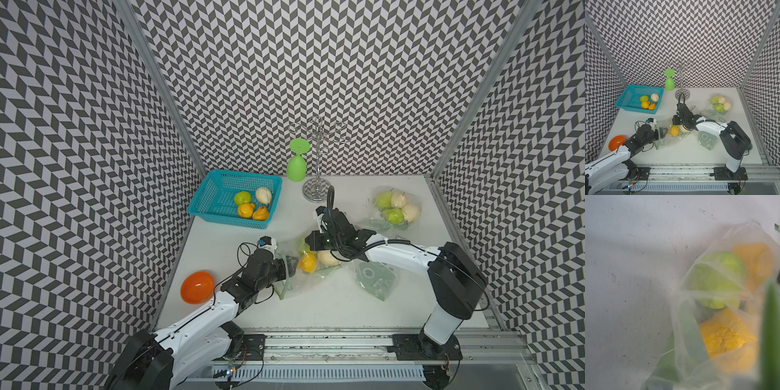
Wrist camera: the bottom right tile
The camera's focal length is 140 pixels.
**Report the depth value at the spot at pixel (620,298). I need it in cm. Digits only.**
15.5

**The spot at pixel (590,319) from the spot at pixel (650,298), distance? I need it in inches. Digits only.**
2.2

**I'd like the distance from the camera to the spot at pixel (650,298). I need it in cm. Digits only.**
16.8

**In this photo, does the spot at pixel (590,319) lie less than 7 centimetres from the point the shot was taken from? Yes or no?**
No.

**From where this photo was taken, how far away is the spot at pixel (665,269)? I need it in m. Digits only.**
0.183

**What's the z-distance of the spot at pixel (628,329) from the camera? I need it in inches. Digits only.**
6.0

